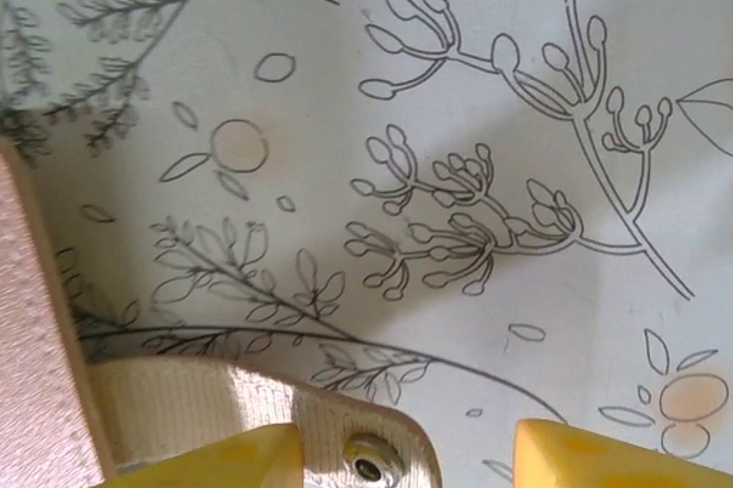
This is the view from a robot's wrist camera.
Verify: TCP axis passes within 3 centimeters of the beige elastic strap near column 163, row 407.
no
Would a 3 centimeters advance of the TCP along its approach vector fall short of the beige elastic strap near column 163, row 407?
no
